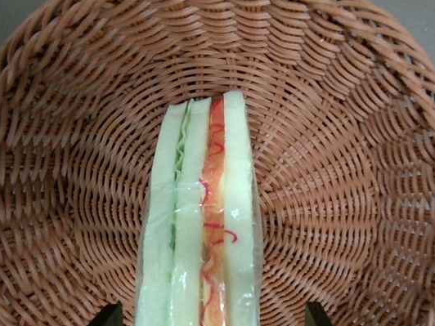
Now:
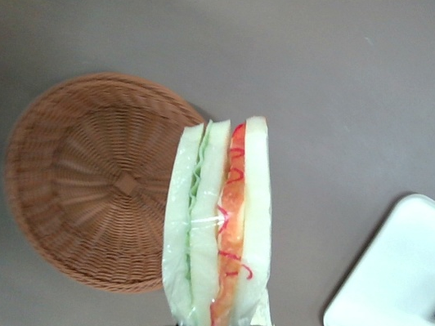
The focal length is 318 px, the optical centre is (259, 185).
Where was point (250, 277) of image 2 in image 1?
moved
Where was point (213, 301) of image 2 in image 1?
moved
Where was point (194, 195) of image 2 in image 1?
moved
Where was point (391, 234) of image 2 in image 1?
out of view
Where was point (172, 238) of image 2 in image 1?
moved
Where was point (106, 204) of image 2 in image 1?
hidden
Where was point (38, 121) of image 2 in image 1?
[72, 42]
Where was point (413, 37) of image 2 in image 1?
out of view
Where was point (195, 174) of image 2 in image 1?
moved
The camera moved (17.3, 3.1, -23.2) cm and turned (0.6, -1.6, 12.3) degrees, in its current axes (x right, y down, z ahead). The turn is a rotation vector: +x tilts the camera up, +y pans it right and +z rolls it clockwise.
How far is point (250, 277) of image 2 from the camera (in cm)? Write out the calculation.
In image 1: it moved, so can't triangulate
Depth by eye ≈ 12.3 cm
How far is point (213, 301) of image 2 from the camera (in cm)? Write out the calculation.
In image 1: it moved, so can't triangulate
Depth by eye ≈ 11.7 cm
